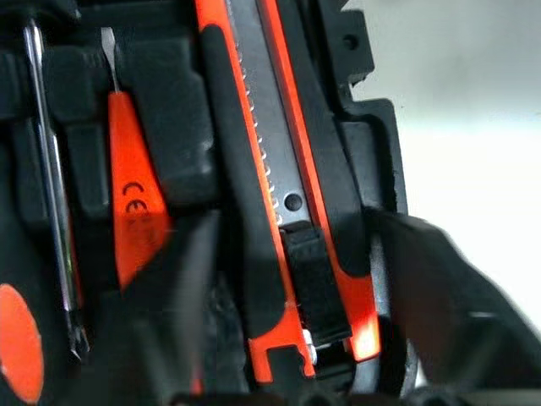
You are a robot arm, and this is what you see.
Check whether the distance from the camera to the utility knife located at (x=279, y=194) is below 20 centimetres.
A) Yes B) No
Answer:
A)
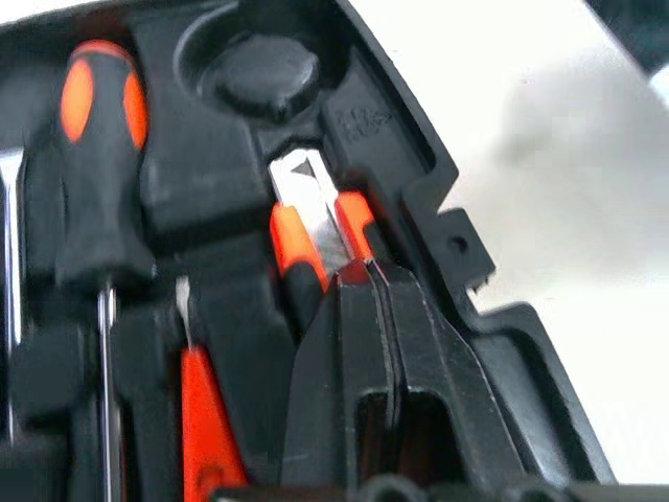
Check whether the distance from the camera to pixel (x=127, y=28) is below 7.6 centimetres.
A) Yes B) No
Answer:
B)
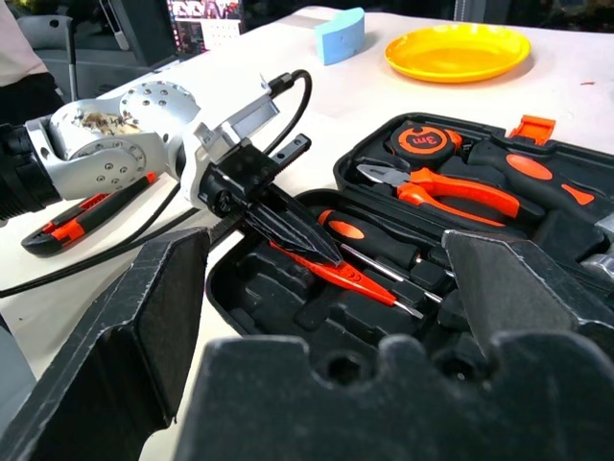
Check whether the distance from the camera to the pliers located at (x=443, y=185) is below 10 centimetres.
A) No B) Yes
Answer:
A)
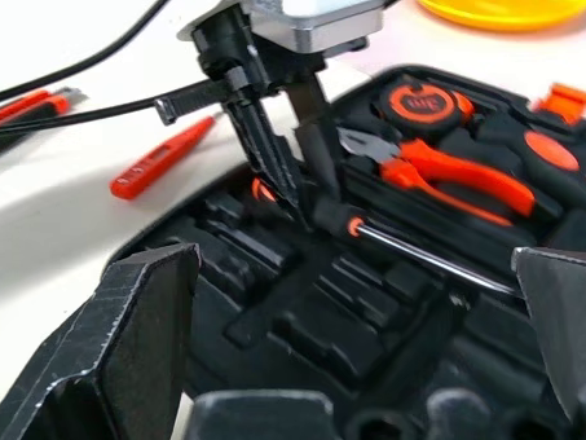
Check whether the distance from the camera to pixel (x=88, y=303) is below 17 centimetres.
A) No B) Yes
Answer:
B)
